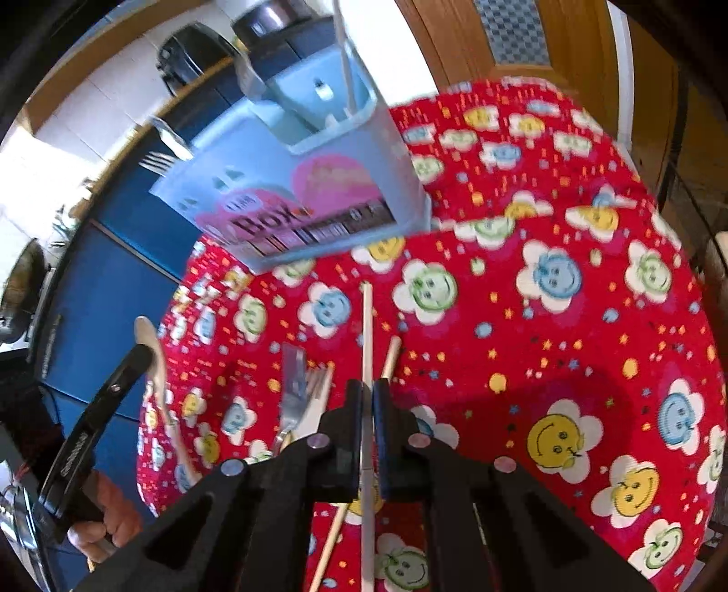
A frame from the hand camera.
[request] Which one is more distant from the lens: the spot at (275, 186) or the spot at (346, 476)? Reply in plain English.
[reply] My answer is the spot at (275, 186).
[request] I'm trying to figure out if the spot at (336, 327) or the spot at (526, 403) is closer to the camera. Which? Reply in plain English.
[reply] The spot at (526, 403).
[request] How do the spot at (439, 372) and the spot at (142, 208) compare, which is closer to the camera? Reply in plain English.
[reply] That would be the spot at (439, 372).
[request] Checking: how far is the spot at (591, 232) from my camera right now? Give it in m. Reply in plain English.
[reply] Approximately 0.121m.
[request] What distance is there between the spot at (591, 232) and the spot at (346, 476)? Give it in m. Reply in plain English.
[reply] I get 0.178m.
